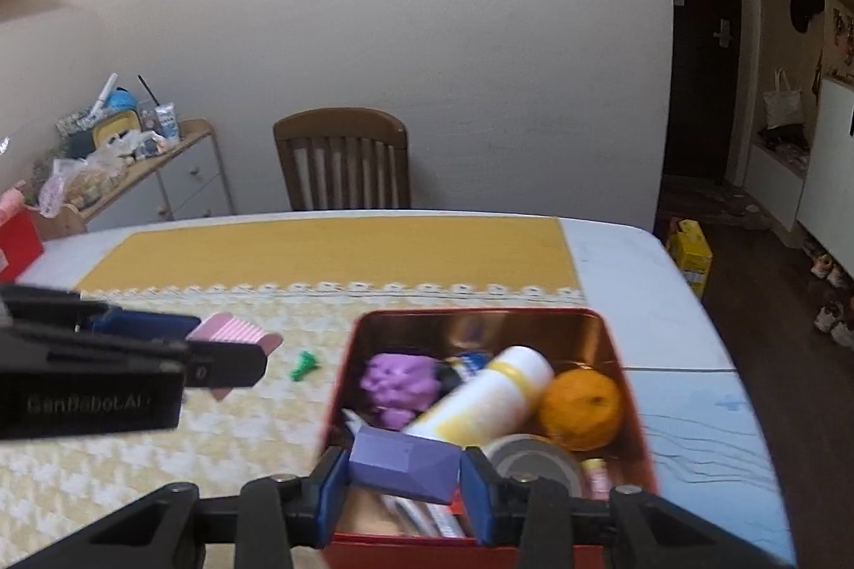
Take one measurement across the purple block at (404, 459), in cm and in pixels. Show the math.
Actual size ≈ 1.9 cm
Edges: (397, 495), (410, 436)
Size in the image = √((410 − 397)² + (495 − 436)²) = 60 px
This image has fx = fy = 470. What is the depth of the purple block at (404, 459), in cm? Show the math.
Distance = focal length × actual size / size in the image = 470 × 1.9 / 60 = 14.9 cm
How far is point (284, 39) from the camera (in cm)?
103.9
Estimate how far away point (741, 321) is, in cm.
150.8
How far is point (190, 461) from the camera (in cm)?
33.2
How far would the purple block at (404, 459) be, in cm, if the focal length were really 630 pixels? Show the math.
Distance = focal length × actual size / size in the image = 630 × 1.9 / 60 = 19.9 cm
